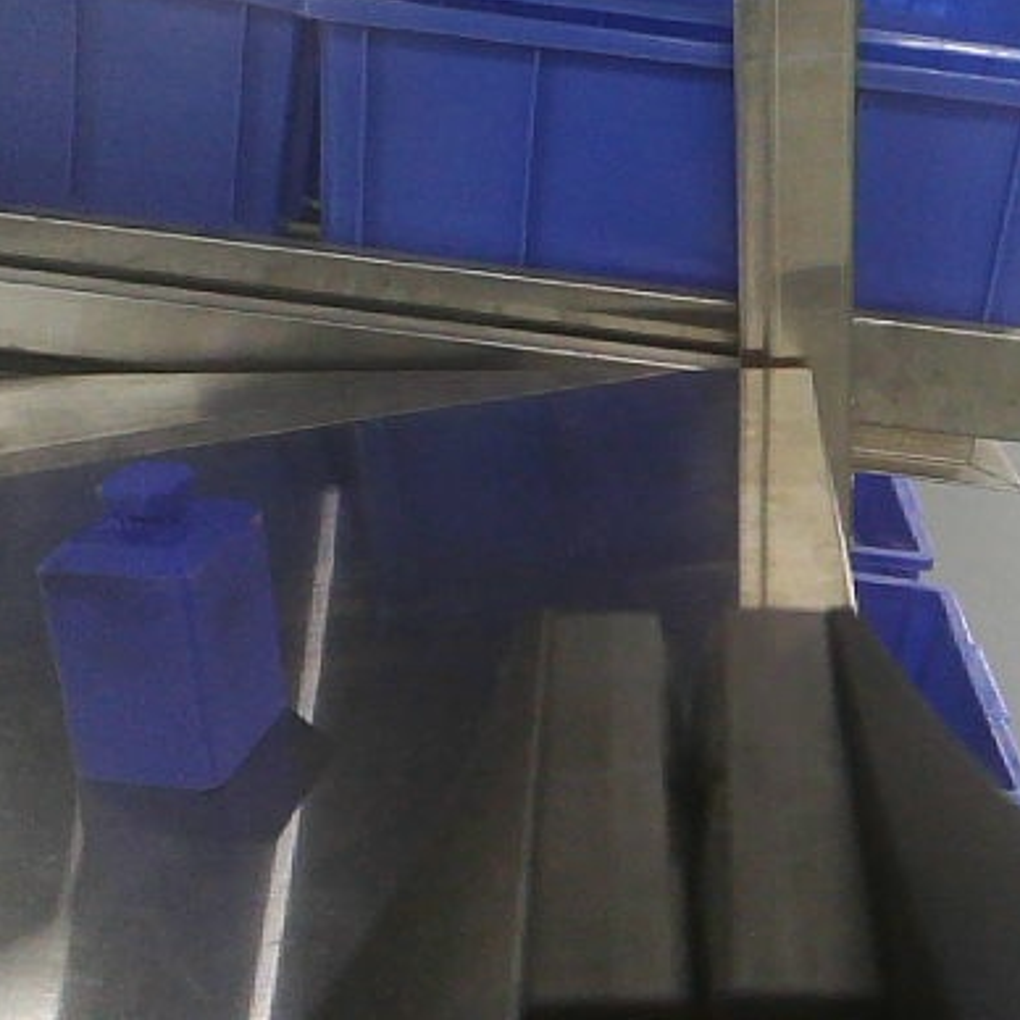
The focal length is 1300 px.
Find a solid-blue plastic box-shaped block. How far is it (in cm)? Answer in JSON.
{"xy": [156, 598], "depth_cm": 34.9}
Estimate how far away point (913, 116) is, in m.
0.731
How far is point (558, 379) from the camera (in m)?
0.695
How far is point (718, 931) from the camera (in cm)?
8.0
